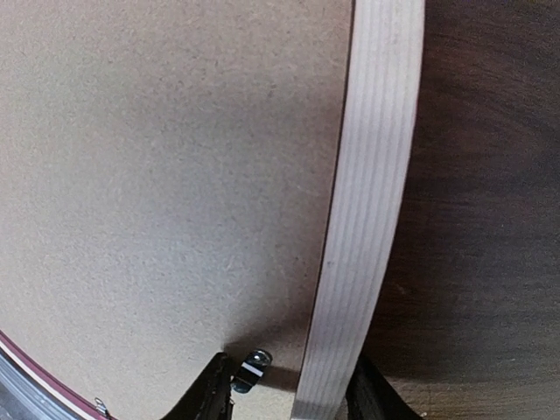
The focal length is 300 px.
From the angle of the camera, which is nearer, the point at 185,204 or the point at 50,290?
the point at 185,204

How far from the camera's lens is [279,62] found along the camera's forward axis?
72 mm

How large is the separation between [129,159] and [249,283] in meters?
0.058

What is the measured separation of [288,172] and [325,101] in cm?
2.1

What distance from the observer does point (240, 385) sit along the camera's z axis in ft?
0.324

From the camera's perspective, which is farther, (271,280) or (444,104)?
(271,280)

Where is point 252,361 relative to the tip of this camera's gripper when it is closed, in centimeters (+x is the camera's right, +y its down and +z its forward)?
(-1.3, 0.2, 0.7)

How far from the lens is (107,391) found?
0.143 meters

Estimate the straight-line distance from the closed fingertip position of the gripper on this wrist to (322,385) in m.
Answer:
0.015

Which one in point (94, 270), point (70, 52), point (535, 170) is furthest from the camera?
point (94, 270)

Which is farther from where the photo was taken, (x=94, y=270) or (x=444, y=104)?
(x=94, y=270)

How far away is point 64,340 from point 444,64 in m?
0.232

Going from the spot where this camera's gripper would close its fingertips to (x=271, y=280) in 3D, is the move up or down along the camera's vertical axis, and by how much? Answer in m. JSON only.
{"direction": "up", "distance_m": 0.032}

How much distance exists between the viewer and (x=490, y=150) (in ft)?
0.215

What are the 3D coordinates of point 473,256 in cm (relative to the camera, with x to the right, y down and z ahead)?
(5.5, 1.4, 7.4)

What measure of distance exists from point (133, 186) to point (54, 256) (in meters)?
0.075

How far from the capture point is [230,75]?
0.248 feet

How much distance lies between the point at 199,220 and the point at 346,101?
0.186 feet

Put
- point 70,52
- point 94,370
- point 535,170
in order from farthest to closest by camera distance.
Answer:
point 94,370 → point 70,52 → point 535,170

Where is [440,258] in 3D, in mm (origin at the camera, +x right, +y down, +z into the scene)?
(45, 14, 77)

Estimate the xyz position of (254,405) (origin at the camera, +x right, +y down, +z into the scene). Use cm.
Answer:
(-1.3, 8.7, 11.0)

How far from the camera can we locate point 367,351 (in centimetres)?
9.0

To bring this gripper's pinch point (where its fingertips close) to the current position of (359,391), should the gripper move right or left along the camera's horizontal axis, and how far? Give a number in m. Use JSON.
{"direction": "right", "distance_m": 0.020}

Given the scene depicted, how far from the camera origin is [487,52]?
0.191 ft

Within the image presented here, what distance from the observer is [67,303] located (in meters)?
0.124

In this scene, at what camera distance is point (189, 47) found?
7.5 cm

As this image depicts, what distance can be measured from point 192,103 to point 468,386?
140 mm
